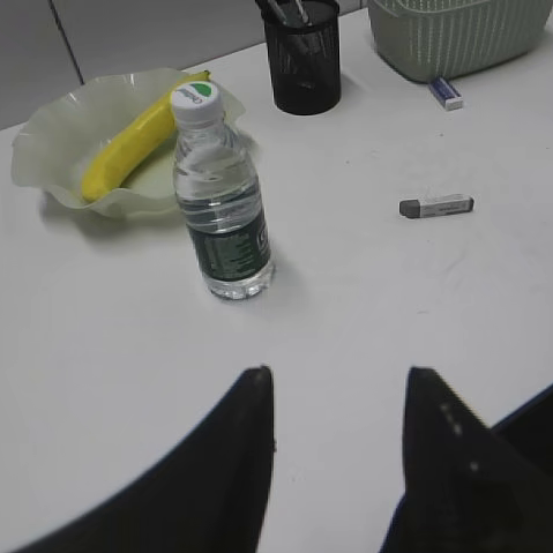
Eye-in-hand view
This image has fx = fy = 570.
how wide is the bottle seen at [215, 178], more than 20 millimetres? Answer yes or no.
Yes

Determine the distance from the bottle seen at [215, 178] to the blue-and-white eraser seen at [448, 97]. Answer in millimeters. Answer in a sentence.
The 3D distance between the bottle seen at [215, 178] and the blue-and-white eraser seen at [448, 97] comes to 342 millimetres.

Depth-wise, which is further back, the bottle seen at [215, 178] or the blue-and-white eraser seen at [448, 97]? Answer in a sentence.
When the bottle seen at [215, 178] and the blue-and-white eraser seen at [448, 97] are compared by camera distance, the farther is the blue-and-white eraser.

